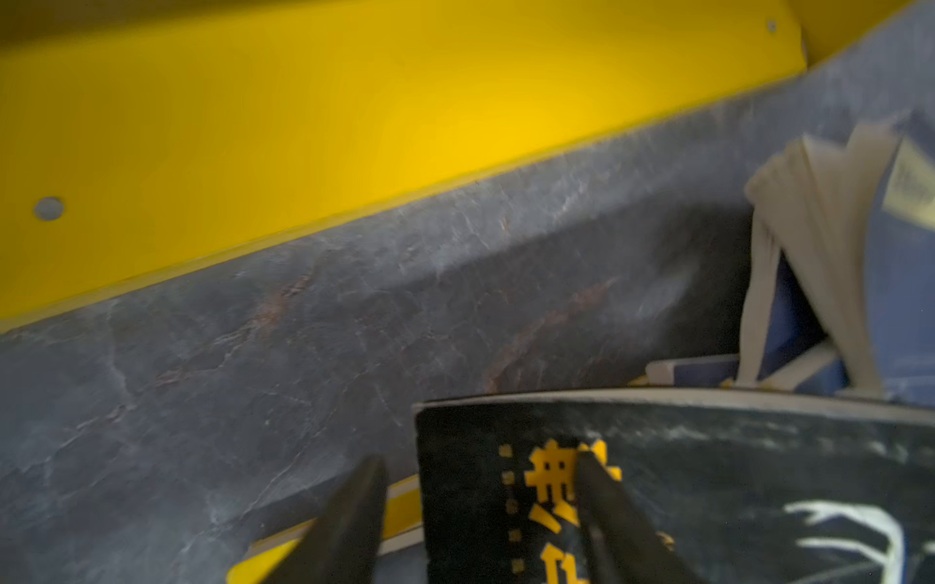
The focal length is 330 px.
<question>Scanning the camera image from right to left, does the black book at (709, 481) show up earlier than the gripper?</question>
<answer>yes</answer>
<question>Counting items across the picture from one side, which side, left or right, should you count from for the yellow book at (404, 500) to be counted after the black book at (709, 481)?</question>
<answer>right</answer>
